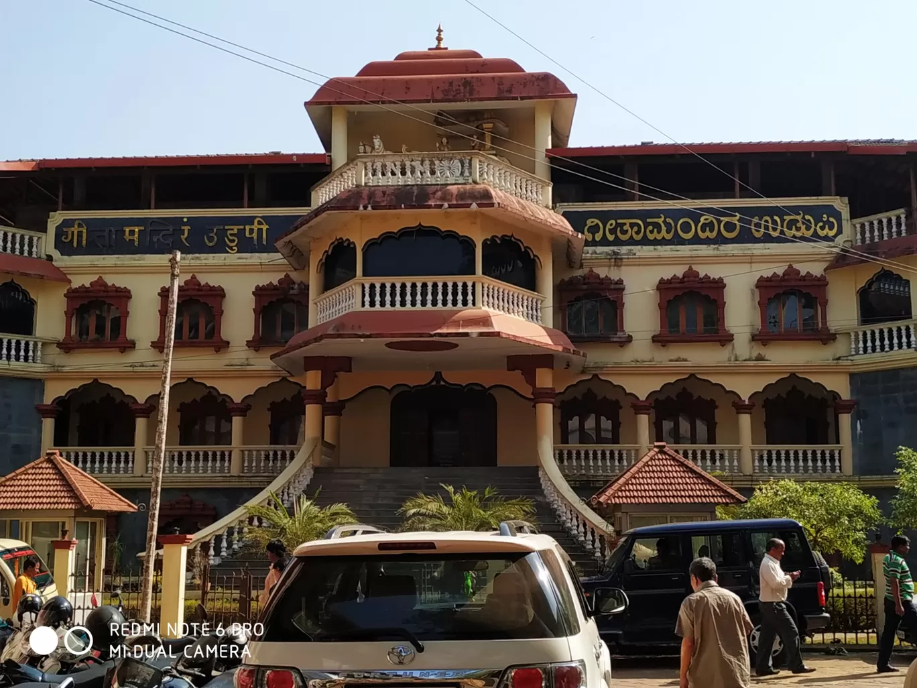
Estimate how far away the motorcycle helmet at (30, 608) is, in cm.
681.6
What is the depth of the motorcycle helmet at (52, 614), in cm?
618.8
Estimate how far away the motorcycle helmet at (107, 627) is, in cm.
603.9
